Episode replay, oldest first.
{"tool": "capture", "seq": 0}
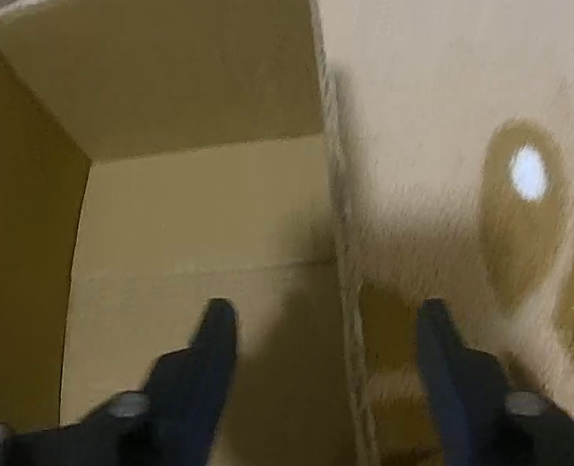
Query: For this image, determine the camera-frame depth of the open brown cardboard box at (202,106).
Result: 21.9 centimetres.
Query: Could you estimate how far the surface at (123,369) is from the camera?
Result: 20.7 centimetres.
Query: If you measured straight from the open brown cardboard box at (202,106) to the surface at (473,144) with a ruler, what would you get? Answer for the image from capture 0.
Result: 13.4 centimetres.
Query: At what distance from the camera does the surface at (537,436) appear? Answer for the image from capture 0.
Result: 6.9 centimetres.
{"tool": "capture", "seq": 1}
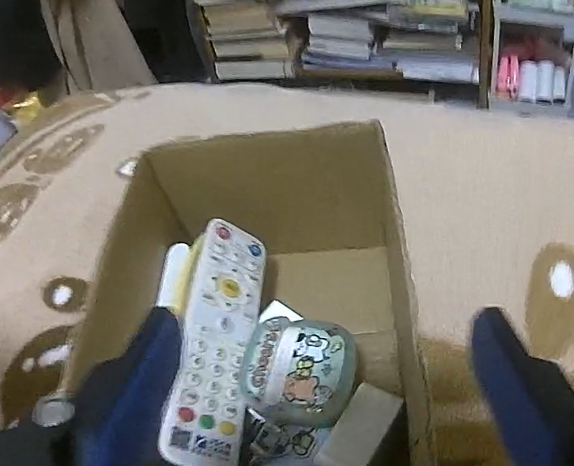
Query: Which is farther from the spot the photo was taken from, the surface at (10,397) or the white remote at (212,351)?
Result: The surface at (10,397).
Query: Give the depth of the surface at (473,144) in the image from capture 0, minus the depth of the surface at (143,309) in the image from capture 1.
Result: -3.7 centimetres.
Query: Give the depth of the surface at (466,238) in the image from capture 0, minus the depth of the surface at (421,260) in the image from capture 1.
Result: -12.3 centimetres.
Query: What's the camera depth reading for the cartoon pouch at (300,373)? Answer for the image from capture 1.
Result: 23.1 centimetres.
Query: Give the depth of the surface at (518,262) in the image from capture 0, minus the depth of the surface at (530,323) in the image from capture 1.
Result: -8.3 centimetres.
